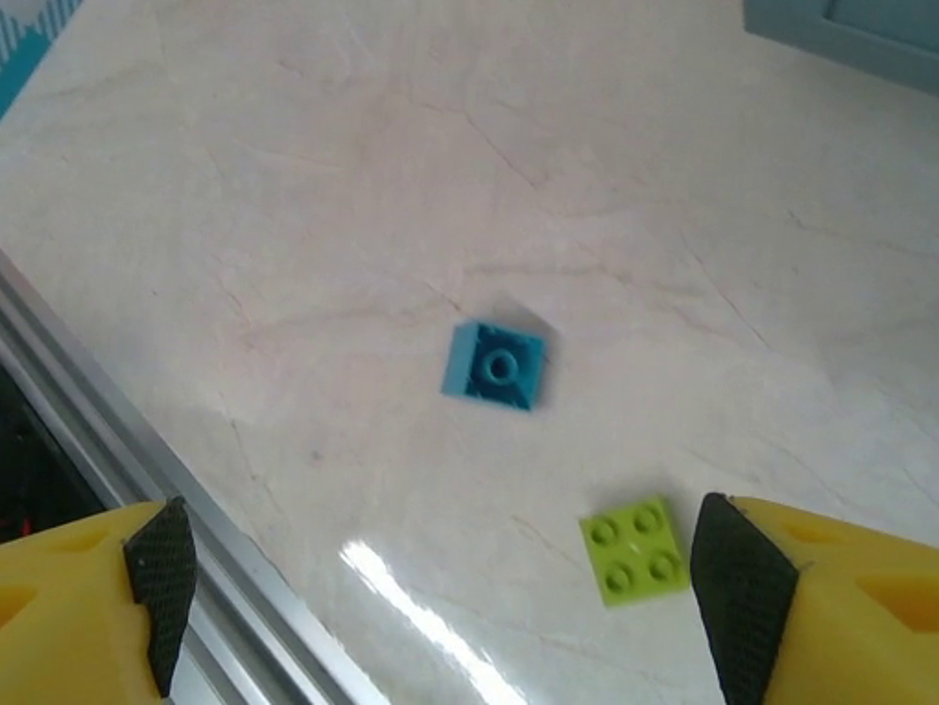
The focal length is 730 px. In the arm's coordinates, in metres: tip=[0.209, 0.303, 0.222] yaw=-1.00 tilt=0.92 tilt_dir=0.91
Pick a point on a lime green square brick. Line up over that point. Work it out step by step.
Lime green square brick: pixel (635, 549)
Going straight down, the gripper lands at: (659, 549)
Offset right in the picture ≈ -0.008 m
Offset up in the picture ≈ 0.000 m
Picture right, in the arm's axes = (cos(yaw), sin(yaw)) = (cos(-1.00), sin(-1.00)) = (0.540, -0.841)
Picture up, in the arm's axes = (-sin(yaw), cos(yaw)) = (0.841, 0.540)
Move = offset right × picture right + offset up × picture up = -0.008 × (0.540, -0.841) + 0.000 × (0.841, 0.540) = (-0.004, 0.007) m
Goal = tip + move = (0.209, 0.303) + (-0.004, 0.007) = (0.205, 0.310) m
Distance to move = √((-0.004)² + 0.007²) = 0.008 m
Lined up already (within 0.02 m)? 0.008 < 0.02, so yes
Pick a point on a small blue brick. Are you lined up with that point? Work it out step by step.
Small blue brick: pixel (497, 366)
Going straight down, the gripper lands at: (659, 549)
Offset right in the picture ≈ -0.058 m
Offset up in the picture ≈ 0.074 m
Picture right, in the arm's axes = (cos(yaw), sin(yaw)) = (cos(-1.00), sin(-1.00)) = (0.540, -0.841)
Picture up, in the arm's axes = (-sin(yaw), cos(yaw)) = (0.841, 0.540)
Move = offset right × picture right + offset up × picture up = -0.058 × (0.540, -0.841) + 0.074 × (0.841, 0.540) = (0.031, 0.089) m
Goal = tip + move = (0.209, 0.303) + (0.031, 0.089) = (0.240, 0.392) m
Distance to move = √(0.031² + 0.089²) = 0.094 m
Lined up (within 0.02 m)? 0.094 ≥ 0.02, so no
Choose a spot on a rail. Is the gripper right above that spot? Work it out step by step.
Rail: pixel (89, 410)
Going straight down, the gripper lands at: (659, 549)
Offset right in the picture ≈ -0.317 m
Offset up in the picture ≈ 0.082 m
Picture right, in the arm's axes = (cos(yaw), sin(yaw)) = (cos(-1.00), sin(-1.00)) = (0.540, -0.841)
Picture up, in the arm's axes = (-sin(yaw), cos(yaw)) = (0.841, 0.540)
Move = offset right × picture right + offset up × picture up = -0.317 × (0.540, -0.841) + 0.082 × (0.841, 0.540) = (-0.102, 0.311) m
Goal = tip + move = (0.209, 0.303) + (-0.102, 0.311) = (0.107, 0.614) m
Distance to move = √((-0.102)² + 0.311²) = 0.327 m
Lined up (within 0.02 m)? 0.327 ≥ 0.02, so no
